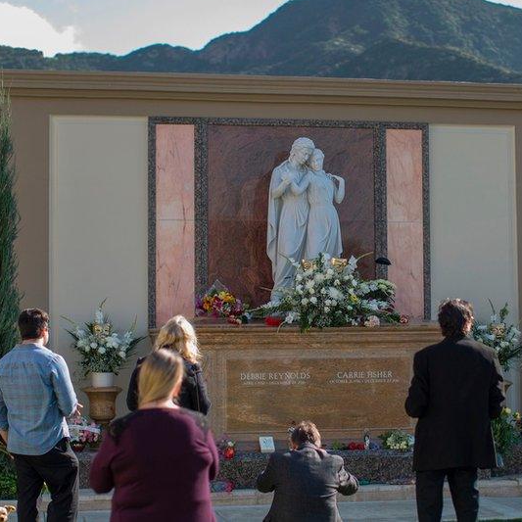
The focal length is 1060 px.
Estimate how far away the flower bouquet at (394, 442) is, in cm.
1119.5
